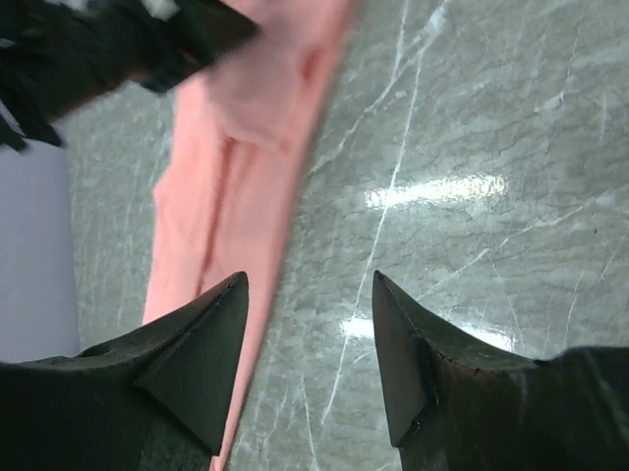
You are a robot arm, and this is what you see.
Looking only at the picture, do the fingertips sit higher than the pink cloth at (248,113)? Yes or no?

No.

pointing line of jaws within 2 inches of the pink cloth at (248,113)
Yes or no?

No.

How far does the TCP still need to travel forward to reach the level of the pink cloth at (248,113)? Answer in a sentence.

In the gripper's forward direction, the gap from the tips to the pink cloth at (248,113) measures 26.6 centimeters.

